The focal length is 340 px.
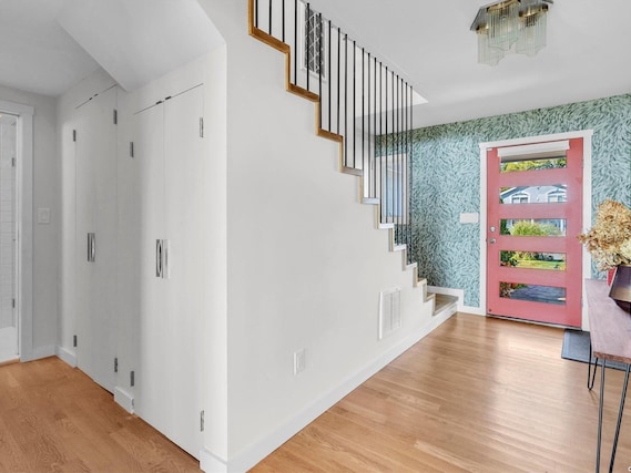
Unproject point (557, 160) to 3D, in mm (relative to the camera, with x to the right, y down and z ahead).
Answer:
(2697, -854, 3827)

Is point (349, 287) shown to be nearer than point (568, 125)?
Yes

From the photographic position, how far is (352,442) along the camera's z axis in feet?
6.00

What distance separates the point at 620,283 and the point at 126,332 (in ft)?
9.06

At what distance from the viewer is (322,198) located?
207 centimetres

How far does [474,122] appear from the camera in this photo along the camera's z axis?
14.1ft

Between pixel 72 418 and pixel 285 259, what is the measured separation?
65.7 inches

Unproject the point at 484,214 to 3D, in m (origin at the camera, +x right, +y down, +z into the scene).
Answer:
(2.09, -0.28, 4.24)

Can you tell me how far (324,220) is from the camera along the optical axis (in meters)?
2.10

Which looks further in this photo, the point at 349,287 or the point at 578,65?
the point at 578,65

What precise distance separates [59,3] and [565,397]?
383 centimetres

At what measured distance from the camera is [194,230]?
65.9 inches

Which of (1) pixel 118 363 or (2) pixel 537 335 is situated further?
(2) pixel 537 335

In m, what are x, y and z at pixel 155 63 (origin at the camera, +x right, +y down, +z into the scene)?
(-0.84, -0.90, 1.78)

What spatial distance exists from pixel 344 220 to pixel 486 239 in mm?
2770

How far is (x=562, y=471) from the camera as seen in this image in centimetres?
161

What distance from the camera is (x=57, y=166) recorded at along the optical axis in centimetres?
306

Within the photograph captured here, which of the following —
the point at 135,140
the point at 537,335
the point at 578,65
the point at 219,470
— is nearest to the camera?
the point at 219,470

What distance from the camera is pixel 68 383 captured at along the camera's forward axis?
8.34 ft

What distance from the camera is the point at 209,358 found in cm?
161

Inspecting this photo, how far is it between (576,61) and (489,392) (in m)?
2.68

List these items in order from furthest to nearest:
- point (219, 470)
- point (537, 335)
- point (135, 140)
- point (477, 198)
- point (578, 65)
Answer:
1. point (477, 198)
2. point (537, 335)
3. point (578, 65)
4. point (135, 140)
5. point (219, 470)

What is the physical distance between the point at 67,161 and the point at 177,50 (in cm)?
194
